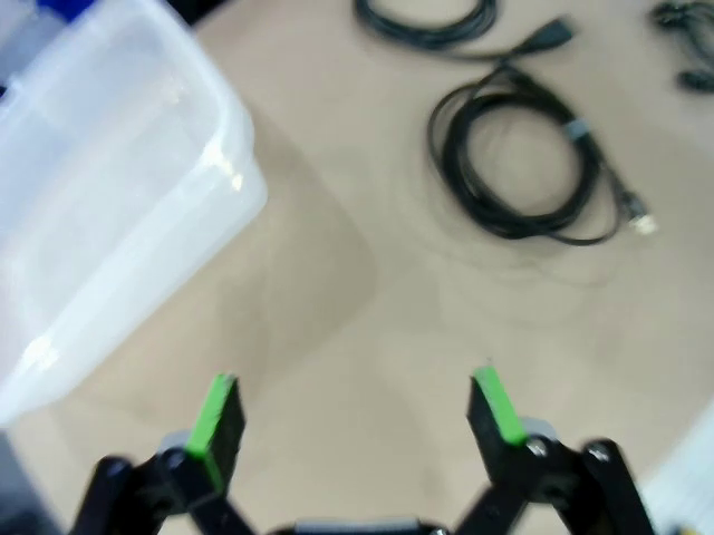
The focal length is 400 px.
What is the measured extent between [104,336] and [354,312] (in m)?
0.190

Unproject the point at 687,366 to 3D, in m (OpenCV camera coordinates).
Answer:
(0.277, 0.076, 0.250)

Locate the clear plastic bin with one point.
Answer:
(124, 213)

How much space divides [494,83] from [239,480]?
38.0 centimetres

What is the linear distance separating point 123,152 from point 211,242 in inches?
6.07

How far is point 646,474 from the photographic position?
24.4 cm

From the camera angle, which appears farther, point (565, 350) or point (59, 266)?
point (59, 266)

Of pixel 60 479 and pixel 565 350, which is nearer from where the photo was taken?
pixel 565 350

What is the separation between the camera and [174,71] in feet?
0.985

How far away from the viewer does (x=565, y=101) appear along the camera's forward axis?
0.278 metres

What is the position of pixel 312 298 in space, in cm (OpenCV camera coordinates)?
(-3.1, 1.6, 29.1)

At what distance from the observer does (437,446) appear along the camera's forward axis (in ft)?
0.884

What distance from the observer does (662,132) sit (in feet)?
0.894

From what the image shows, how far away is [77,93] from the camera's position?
26.3 centimetres

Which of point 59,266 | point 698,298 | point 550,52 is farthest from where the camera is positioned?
point 59,266

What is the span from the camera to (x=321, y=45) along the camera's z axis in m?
0.316

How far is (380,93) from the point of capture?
0.996 ft

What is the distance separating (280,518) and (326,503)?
4.1cm
